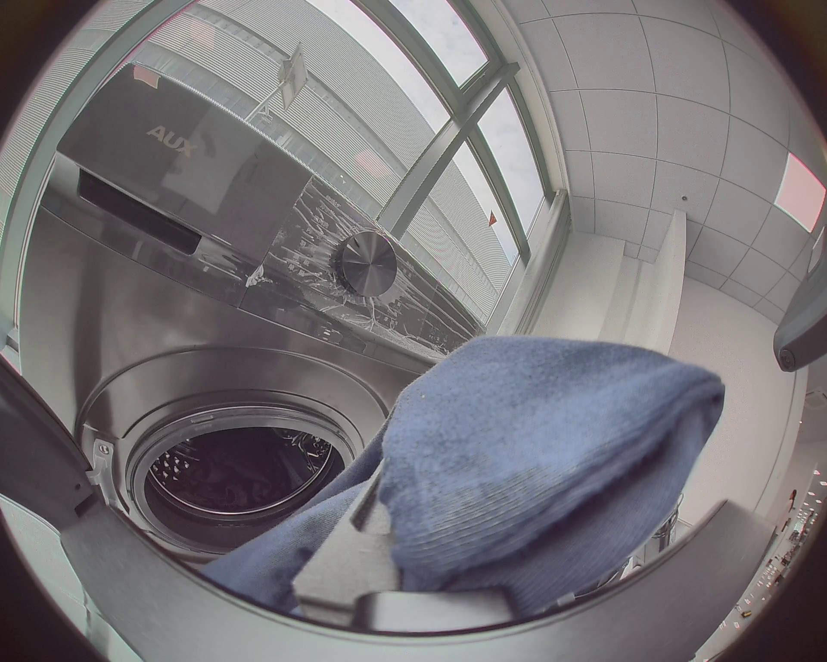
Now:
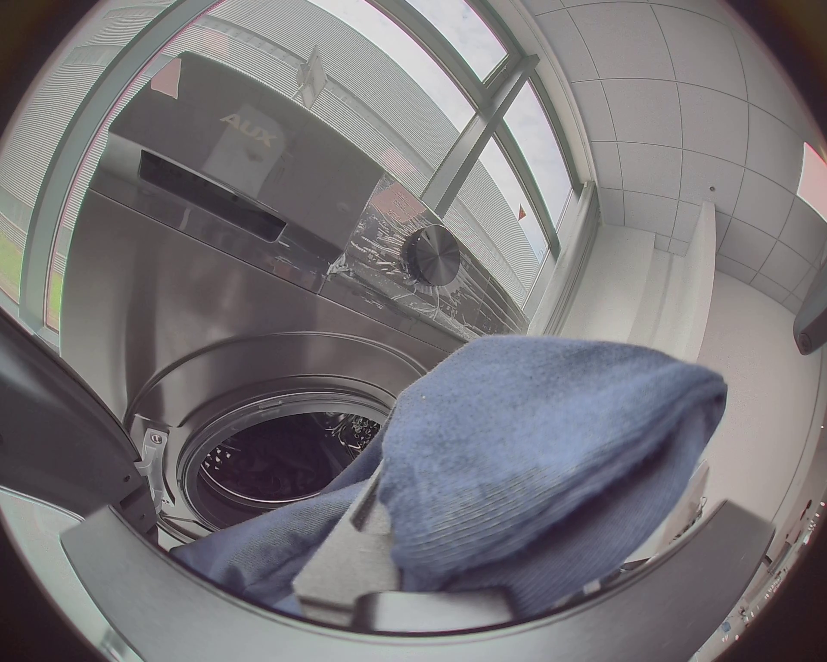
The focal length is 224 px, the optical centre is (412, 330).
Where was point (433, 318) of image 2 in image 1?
[369, 330]
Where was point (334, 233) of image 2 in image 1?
[251, 244]
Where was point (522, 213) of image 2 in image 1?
[493, 219]
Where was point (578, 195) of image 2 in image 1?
[550, 203]
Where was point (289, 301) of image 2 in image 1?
[210, 315]
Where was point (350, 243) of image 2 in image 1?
[268, 254]
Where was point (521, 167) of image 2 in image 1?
[494, 174]
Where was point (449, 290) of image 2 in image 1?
[385, 300]
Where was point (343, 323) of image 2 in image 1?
[268, 336]
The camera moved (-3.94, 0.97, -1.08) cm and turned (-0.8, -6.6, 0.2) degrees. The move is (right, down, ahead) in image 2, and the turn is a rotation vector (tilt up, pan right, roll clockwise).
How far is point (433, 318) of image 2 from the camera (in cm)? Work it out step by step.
Match in image 1: (369, 330)
Lens distortion: small
With the camera's turn undone = (369, 330) rotated by (0.8, 6.6, -0.2) degrees = (395, 327)
Shift in x = 395 − 433 = -38 px
Pixels from centre = 395 − 412 = -17 px
Depth = (focal length × move right − pixels from centre × move ahead) ÷ shift = (224 × (-3.94) − (-17) × (-1.08)) ÷ (-38) = (-882.56 − 18.36) ÷ (-38) = -900.92 ÷ (-38) = 23.7 cm
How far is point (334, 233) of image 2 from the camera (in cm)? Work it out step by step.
Match in image 1: (251, 244)
Lens distortion: too large to triangulate
Depth ≈ 15.1 cm
